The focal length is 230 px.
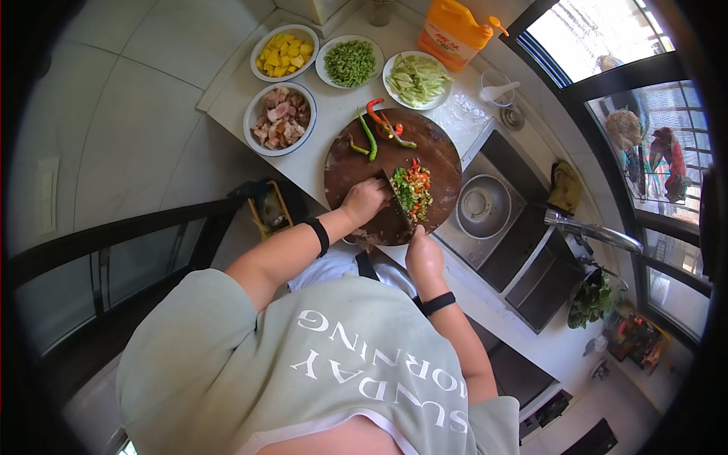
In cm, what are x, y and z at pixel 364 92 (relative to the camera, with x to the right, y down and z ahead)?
(0.4, -33.8, 53.7)

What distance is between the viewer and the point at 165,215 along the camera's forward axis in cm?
66.4

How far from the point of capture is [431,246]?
0.461 meters

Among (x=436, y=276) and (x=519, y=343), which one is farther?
(x=519, y=343)

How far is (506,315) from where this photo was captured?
656 millimetres

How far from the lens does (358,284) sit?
33.3 cm

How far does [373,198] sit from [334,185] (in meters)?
0.128

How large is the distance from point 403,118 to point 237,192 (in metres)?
0.700

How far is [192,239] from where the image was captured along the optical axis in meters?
1.226

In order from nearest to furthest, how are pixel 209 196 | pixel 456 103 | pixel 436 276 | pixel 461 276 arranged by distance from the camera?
1. pixel 436 276
2. pixel 456 103
3. pixel 461 276
4. pixel 209 196

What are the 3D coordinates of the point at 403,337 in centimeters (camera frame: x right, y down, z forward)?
(5.1, 14.3, 26.7)

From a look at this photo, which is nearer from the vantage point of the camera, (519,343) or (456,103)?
(456,103)

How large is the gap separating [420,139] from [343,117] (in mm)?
202

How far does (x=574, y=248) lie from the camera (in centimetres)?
59.3

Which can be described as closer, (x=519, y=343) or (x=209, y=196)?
(x=519, y=343)

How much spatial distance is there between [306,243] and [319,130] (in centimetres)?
32.2

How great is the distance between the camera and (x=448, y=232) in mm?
815

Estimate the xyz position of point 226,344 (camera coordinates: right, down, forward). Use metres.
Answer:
(-0.128, 0.114, 0.170)

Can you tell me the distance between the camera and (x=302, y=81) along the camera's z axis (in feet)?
1.751

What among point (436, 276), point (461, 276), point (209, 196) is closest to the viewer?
point (436, 276)

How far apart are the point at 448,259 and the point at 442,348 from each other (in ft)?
1.284

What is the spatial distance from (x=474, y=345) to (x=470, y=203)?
566 mm

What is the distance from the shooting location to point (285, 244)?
378 mm
